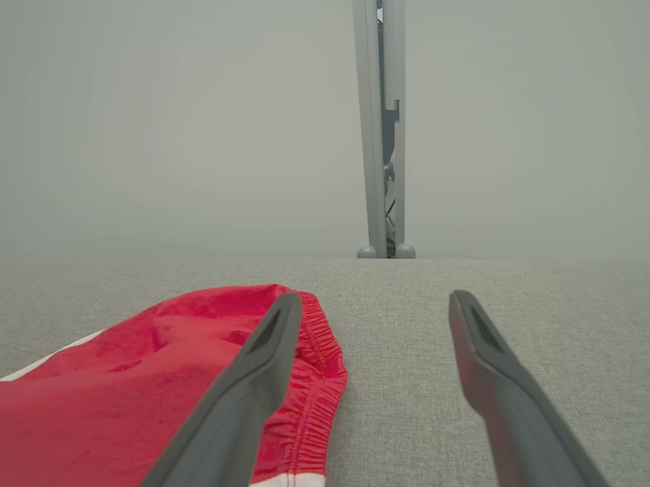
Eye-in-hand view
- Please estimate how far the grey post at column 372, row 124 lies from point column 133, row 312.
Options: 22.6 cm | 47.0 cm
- 47.0 cm
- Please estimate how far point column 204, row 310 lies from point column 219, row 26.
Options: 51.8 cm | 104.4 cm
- 51.8 cm
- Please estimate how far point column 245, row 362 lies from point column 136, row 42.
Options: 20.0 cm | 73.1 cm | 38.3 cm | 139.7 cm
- 73.1 cm
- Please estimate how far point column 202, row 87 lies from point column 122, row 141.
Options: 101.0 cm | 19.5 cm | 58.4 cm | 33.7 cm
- 19.5 cm
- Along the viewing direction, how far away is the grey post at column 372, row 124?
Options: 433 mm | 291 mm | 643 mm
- 643 mm
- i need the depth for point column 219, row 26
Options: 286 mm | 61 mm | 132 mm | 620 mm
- 620 mm
